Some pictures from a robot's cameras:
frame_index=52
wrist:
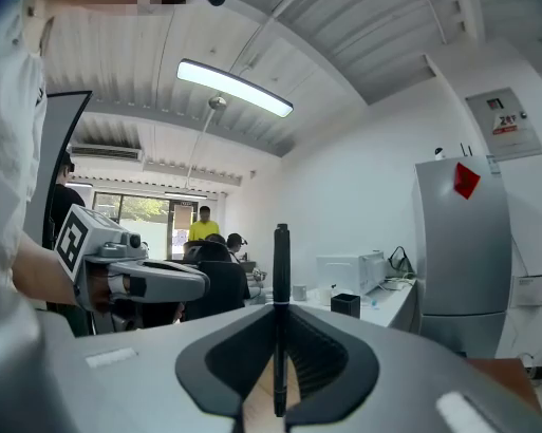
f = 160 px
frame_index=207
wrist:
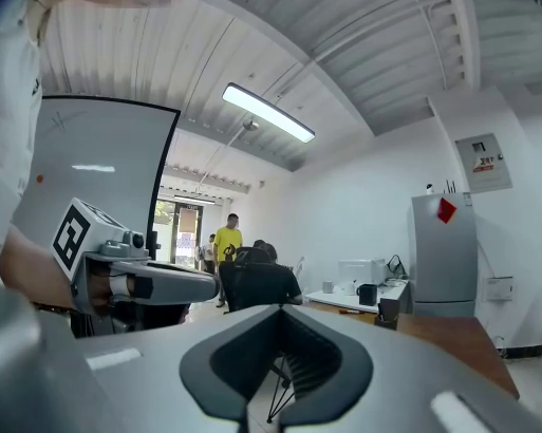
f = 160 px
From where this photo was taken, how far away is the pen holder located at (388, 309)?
0.5 m
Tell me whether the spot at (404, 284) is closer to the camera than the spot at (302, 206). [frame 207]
yes
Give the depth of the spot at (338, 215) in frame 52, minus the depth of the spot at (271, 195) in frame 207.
-1.9 m
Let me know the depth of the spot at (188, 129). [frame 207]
2.1 m
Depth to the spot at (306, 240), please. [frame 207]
2.7 m
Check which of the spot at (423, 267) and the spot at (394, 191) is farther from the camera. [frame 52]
the spot at (394, 191)
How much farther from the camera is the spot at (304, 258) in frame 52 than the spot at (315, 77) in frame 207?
0.8 m
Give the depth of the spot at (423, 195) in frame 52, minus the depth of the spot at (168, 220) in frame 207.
-4.0 m
